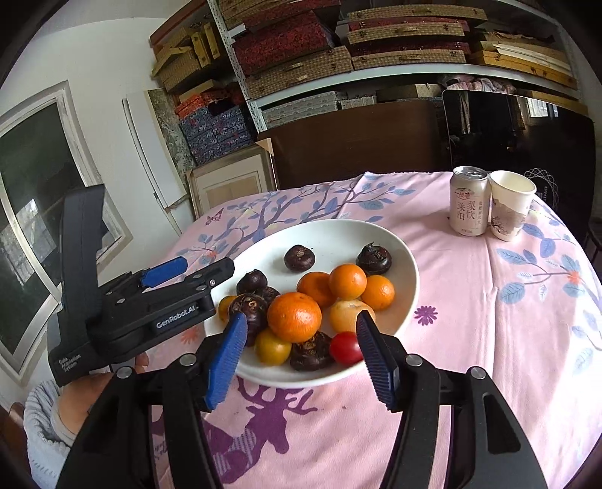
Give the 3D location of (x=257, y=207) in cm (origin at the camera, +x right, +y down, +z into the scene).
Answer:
(-11.2, -12.0, 55.3)

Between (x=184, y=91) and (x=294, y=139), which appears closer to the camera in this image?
(x=294, y=139)

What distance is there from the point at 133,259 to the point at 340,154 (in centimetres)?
127.7

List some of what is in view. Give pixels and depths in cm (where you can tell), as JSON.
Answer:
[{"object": "big orange", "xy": [294, 317], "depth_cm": 18.7}, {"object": "drink can", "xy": [469, 201], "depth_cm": 24.4}, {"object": "white plate", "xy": [406, 263], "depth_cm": 24.1}, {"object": "paper cup", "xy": [510, 205]}, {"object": "small red fruit", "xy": [344, 348], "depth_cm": 17.2}]

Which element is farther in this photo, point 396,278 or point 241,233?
point 241,233

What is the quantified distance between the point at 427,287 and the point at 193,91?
167.0 centimetres

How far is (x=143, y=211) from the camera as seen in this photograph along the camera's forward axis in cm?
114.6

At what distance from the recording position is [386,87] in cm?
93.0

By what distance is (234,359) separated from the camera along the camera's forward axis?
95 millimetres

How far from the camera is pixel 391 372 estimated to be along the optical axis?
0.071m

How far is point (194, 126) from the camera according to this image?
1.242 meters

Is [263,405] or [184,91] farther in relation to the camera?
[184,91]

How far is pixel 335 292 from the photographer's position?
8.58 inches

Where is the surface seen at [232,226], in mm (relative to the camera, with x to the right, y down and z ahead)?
(-165, -70, 525)

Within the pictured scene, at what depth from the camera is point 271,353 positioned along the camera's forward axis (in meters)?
0.198

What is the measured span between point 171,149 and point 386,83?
1376 mm

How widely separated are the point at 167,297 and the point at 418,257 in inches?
11.21

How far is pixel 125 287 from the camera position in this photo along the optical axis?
158 millimetres
